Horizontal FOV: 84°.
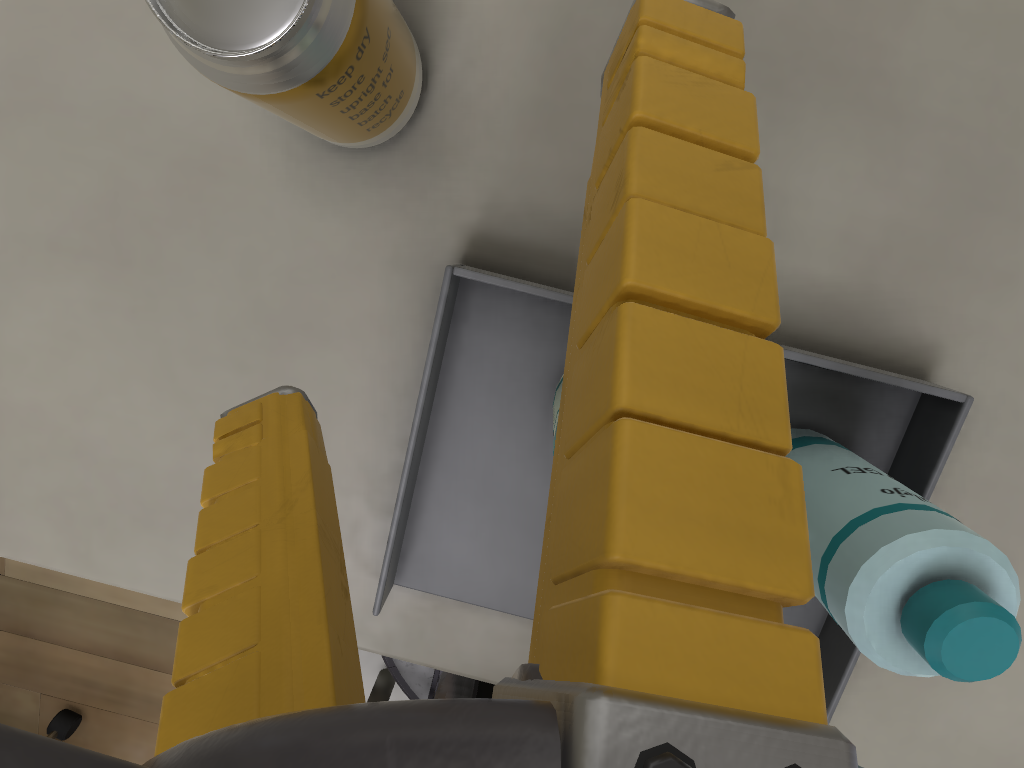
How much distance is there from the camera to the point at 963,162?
0.269 m

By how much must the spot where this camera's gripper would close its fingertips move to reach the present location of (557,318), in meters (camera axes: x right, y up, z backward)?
(0.018, 0.028, -0.153)

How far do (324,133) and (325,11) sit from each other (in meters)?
0.076

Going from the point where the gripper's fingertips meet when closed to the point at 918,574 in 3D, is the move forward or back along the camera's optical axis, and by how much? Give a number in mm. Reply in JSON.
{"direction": "forward", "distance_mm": 43}

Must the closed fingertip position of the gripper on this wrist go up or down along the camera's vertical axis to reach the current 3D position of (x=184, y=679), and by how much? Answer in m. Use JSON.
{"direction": "down", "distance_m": 0.050}

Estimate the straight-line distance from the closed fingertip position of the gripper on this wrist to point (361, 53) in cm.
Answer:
13.1

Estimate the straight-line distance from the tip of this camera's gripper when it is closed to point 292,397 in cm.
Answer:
6.1

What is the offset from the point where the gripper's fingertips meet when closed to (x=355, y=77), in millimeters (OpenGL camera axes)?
(-60, 102, -59)

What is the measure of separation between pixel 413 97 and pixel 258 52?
0.104 m

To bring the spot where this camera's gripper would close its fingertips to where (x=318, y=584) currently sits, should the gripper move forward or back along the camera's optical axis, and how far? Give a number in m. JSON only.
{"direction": "back", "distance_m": 0.046}

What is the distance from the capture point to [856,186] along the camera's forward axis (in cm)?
27.4

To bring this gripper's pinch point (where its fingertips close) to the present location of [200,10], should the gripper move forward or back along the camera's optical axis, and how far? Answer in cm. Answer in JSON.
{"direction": "forward", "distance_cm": 2.5}

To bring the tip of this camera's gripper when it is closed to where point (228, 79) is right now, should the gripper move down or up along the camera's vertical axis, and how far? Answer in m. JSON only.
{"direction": "up", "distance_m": 0.090}

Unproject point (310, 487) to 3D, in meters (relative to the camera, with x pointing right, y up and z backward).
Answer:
(-0.041, -0.021, -0.114)

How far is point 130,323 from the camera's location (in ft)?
1.029

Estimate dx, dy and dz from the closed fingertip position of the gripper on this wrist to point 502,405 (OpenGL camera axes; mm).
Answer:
(-10, -17, -165)

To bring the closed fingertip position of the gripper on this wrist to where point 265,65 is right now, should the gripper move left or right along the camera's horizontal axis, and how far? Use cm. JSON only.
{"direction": "left", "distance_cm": 8.0}

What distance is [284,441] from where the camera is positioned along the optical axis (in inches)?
5.03

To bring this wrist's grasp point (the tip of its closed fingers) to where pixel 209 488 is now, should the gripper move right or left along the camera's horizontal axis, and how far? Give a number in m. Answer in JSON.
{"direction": "left", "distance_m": 0.069}

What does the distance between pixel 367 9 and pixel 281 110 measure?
1.83 inches
